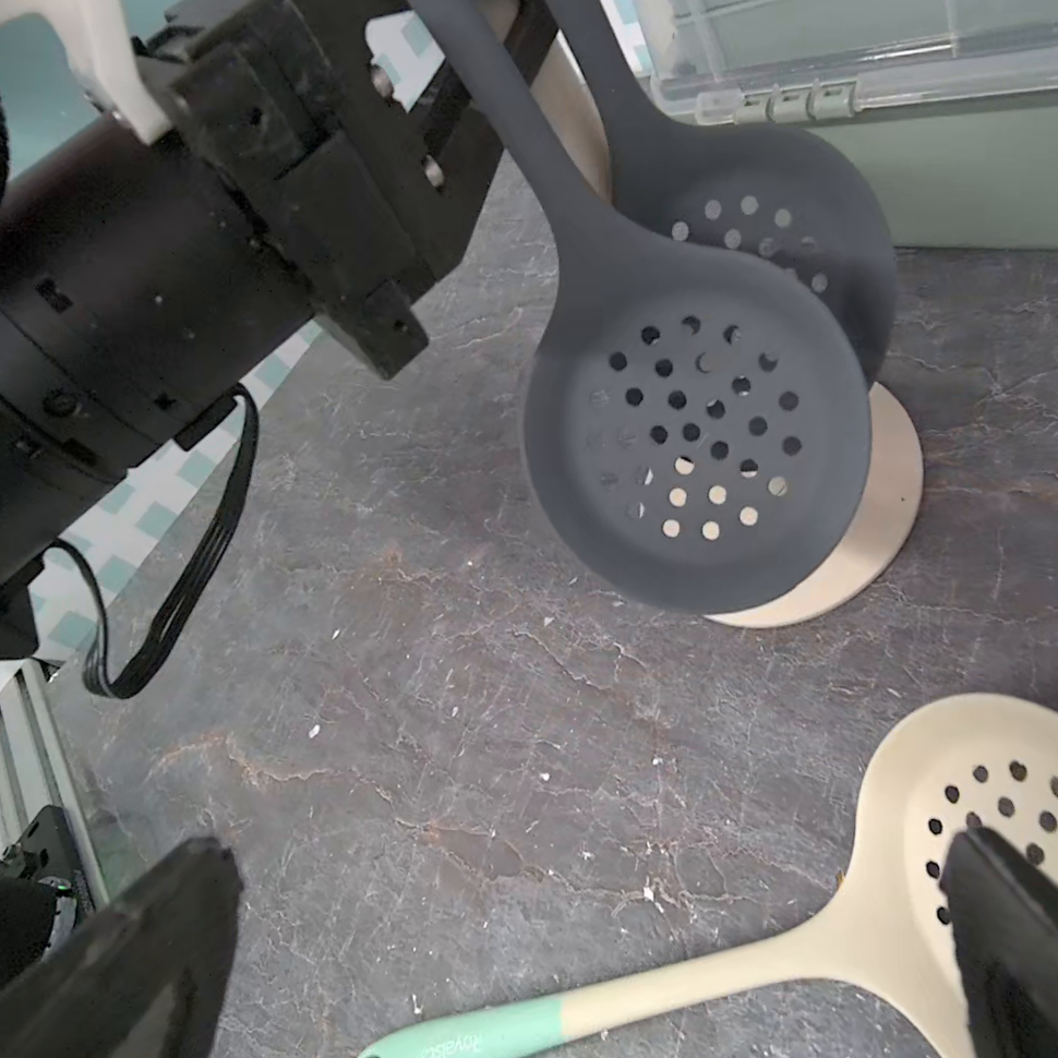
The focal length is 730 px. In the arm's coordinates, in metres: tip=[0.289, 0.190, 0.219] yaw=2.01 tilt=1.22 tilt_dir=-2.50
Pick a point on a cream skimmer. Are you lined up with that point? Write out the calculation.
Cream skimmer: pixel (890, 901)
Spot straight below the gripper: (904, 1052)
Gap right in the image: about 0.009 m
Gap up in the image: about 0.038 m
Image right, in the arm's axes = (cos(yaw), sin(yaw)) = (cos(2.01), sin(2.01)) = (-0.425, 0.905)
Image up, in the arm's axes = (-sin(yaw), cos(yaw)) = (-0.905, -0.425)
Move = gap right * image right + gap up * image up = 0.009 * (-0.425, 0.905) + 0.038 * (-0.905, -0.425) = (-0.038, -0.008) m
Target = tip + move = (0.289, 0.190) + (-0.038, -0.008) = (0.251, 0.182) m
Length of the move = sqrt((-0.038)^2 + (-0.008)^2) = 0.039 m
Lined up (within 0.02 m)? 0.039 >= 0.02, so no
